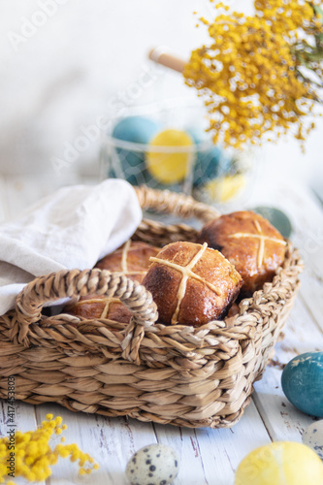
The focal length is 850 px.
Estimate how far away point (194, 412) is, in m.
0.54
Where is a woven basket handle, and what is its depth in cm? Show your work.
Pixel: (83, 288)
Edge pixels: (18, 294), (156, 307)
Size in the image = √((156 - 18)² + (307 - 294)²) = 139 px
Actual size ≈ 8.3 cm
Distance from the camera = focal length · actual size / size in the image = 850 · 8.3 / 139 = 50.8 cm
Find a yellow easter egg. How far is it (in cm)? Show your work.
Pixel: (168, 157)
Edge pixels: (163, 182), (176, 130)
Size in the image = √((176 - 163)² + (182 - 130)²) = 54 px
Actual size ≈ 5.1 cm
Distance from the camera = focal length · actual size / size in the image = 850 · 5.1 / 54 = 80.3 cm
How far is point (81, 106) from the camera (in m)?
0.87
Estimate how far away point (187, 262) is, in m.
0.56
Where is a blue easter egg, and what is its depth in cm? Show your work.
Pixel: (134, 156)
Edge pixels: (131, 183), (136, 116)
Size in the image = √((136 - 131)² + (183 - 116)²) = 67 px
Actual size ≈ 6.4 cm
Distance from the camera = focal length · actual size / size in the image = 850 · 6.4 / 67 = 81.2 cm
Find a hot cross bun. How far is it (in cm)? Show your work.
Pixel: (191, 283)
Edge pixels: (145, 276), (239, 290)
Size in the image = √((239 - 145)² + (290 - 276)²) = 95 px
Actual size ≈ 6.2 cm
Distance from the camera = focal length · actual size / size in the image = 850 · 6.2 / 95 = 55.5 cm
